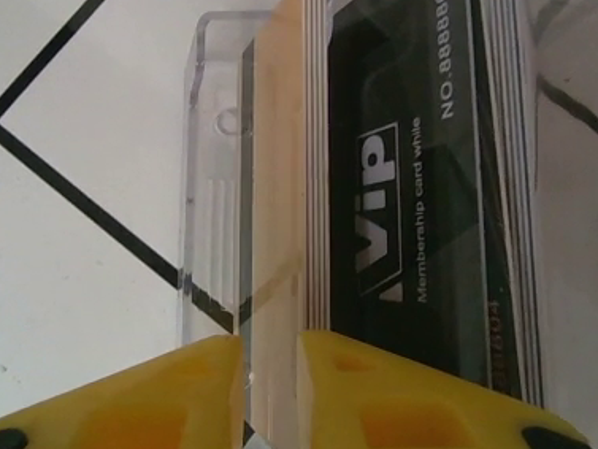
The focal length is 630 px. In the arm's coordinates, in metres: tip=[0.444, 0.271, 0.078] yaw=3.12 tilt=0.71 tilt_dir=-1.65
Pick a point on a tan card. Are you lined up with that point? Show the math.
Tan card: at (281, 224)
Where the gripper would land, going straight down: (265, 352)
Error right in the image ≈ 0.004 m
Error up in the image ≈ 0.023 m
Image right, in the arm's axes = (cos(yaw), sin(yaw)) = (cos(3.12), sin(3.12)) = (-1.000, 0.022)
Image up, in the arm's axes = (-sin(yaw), cos(yaw)) = (-0.022, -1.000)
Move = error right × image right + error up × image up = 0.004 × (-1.000, 0.022) + 0.023 × (-0.022, -1.000) = (-0.005, -0.023) m
Target = tip + move = (0.444, 0.271) + (-0.005, -0.023) = (0.439, 0.248) m
Distance to move = √((-0.005)² + (-0.023)²) = 0.024 m
Lined up (within 0.02 m)? 0.024 ≥ 0.02, so no
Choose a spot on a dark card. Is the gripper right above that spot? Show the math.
Dark card: at (402, 176)
Where the gripper would land, going straight down: (265, 352)
Error right in the image ≈ 0.020 m
Error up in the image ≈ 0.027 m
Image right, in the arm's axes = (cos(yaw), sin(yaw)) = (cos(3.12), sin(3.12)) = (-1.000, 0.022)
Image up, in the arm's axes = (-sin(yaw), cos(yaw)) = (-0.022, -1.000)
Move = error right × image right + error up × image up = 0.020 × (-1.000, 0.022) + 0.027 × (-0.022, -1.000) = (-0.021, -0.027) m
Target = tip + move = (0.444, 0.271) + (-0.021, -0.027) = (0.423, 0.244) m
Distance to move = √((-0.021)² + (-0.027)²) = 0.034 m
Lined up (within 0.02 m)? 0.034 ≥ 0.02, so no
